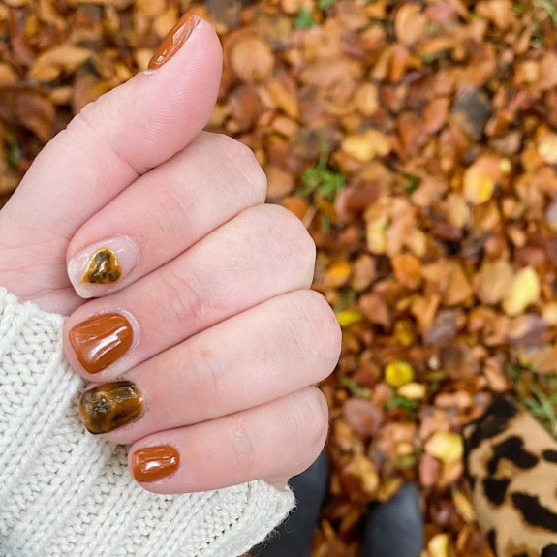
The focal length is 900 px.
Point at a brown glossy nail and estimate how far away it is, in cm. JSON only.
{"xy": [101, 340], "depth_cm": 17.0}
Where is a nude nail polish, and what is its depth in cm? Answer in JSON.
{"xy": [103, 266], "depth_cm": 16.9}
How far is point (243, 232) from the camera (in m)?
0.183
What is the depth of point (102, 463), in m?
0.180
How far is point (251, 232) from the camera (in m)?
0.184
